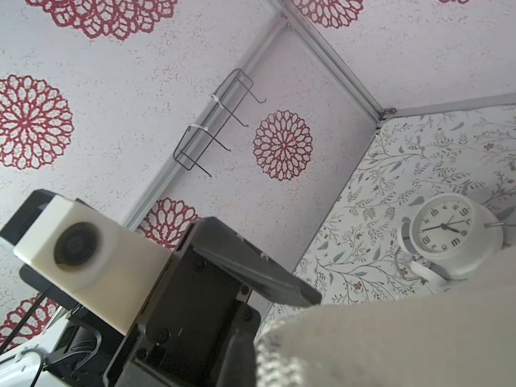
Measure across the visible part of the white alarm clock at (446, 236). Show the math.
Actual span ≈ 10.5 cm
Edges: (423, 256), (483, 206)
Span in pixels = √((483 - 423)² + (256 - 206)²) = 78 px
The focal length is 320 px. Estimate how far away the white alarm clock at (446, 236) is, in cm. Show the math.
Distance from the camera = focal length · actual span / span in pixels = 320 · 10.5 / 78 = 43.1 cm
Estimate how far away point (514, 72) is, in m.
0.572
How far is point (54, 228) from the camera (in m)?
0.145
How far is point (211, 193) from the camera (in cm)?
77.9
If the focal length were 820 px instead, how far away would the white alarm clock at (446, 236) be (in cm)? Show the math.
Distance from the camera = focal length · actual span / span in pixels = 820 · 10.5 / 78 = 110.4 cm
